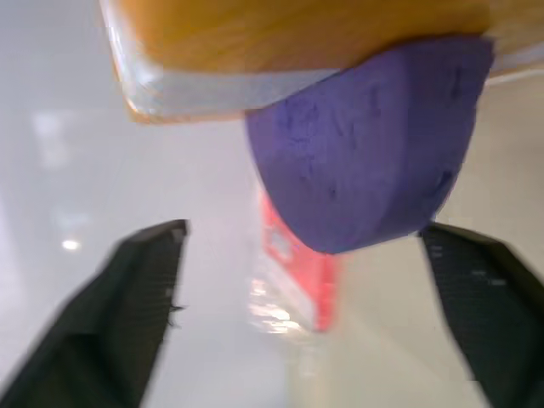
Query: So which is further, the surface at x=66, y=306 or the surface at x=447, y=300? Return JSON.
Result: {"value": "surface at x=447, y=300"}
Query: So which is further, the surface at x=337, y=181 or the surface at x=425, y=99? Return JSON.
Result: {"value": "surface at x=337, y=181"}
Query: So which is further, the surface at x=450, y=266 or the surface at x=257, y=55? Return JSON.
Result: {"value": "surface at x=450, y=266"}
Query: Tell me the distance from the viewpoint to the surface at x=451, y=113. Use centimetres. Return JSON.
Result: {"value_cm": 6.7}
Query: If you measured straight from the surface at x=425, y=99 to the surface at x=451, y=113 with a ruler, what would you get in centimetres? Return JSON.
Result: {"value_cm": 0.8}
